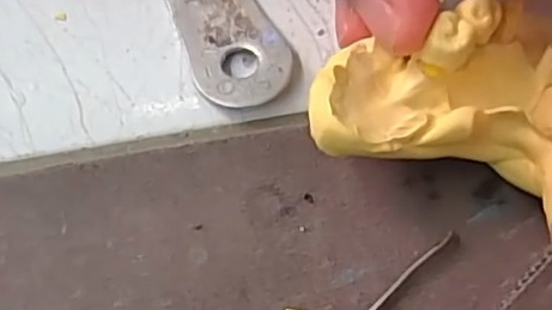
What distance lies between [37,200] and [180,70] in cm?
4.1

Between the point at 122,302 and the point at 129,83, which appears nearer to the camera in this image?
the point at 122,302

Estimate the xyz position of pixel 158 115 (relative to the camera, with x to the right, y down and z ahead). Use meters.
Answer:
(-0.025, -0.008, 0.141)

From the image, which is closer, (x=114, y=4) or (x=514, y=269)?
(x=514, y=269)

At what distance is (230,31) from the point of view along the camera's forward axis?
0.478 feet

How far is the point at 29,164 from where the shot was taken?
0.137 metres

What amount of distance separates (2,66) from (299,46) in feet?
0.210

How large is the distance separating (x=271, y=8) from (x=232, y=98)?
0.085 ft

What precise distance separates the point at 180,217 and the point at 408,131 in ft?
0.152

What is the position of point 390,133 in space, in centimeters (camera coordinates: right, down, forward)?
(2.0, -0.4, 11.7)

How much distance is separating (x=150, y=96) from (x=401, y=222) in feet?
0.191

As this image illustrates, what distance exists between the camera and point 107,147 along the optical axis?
0.139 m

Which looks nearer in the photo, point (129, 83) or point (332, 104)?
point (332, 104)

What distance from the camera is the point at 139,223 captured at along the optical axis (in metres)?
0.129

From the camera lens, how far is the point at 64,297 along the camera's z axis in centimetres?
12.3

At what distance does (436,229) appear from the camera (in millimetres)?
131

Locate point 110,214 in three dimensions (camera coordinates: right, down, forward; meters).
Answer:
(-0.032, 0.012, 0.129)

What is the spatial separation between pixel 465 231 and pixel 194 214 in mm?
53

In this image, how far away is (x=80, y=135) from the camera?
0.455ft

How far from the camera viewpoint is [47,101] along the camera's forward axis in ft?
0.463

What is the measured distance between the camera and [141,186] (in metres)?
0.130
